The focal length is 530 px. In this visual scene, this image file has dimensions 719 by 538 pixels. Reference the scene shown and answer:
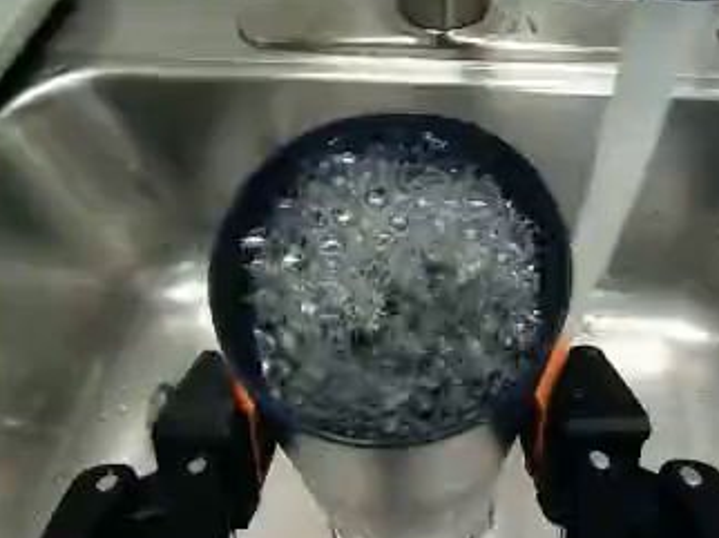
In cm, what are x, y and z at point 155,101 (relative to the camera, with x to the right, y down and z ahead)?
(-13.1, -10.8, 34.4)

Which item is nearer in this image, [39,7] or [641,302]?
[39,7]

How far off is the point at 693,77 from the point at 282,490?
376 millimetres

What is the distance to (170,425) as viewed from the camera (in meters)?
0.126

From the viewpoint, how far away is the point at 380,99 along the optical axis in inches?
12.49

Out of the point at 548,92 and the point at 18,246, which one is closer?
the point at 548,92

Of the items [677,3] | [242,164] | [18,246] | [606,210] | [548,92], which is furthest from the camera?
[242,164]

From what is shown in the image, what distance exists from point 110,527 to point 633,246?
35.5cm

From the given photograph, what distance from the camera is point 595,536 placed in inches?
4.23

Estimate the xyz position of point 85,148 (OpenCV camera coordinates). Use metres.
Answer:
(-0.178, -0.080, 0.355)

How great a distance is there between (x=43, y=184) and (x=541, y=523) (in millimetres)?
388

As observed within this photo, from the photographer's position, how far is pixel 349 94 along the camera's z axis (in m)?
0.317

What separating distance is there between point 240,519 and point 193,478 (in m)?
0.021

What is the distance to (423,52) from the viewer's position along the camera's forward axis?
30.1cm

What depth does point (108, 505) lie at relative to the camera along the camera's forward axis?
12.1cm

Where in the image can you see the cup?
(407, 443)

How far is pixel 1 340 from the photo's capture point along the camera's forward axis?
1.068 feet

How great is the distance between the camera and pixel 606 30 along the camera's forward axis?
299mm
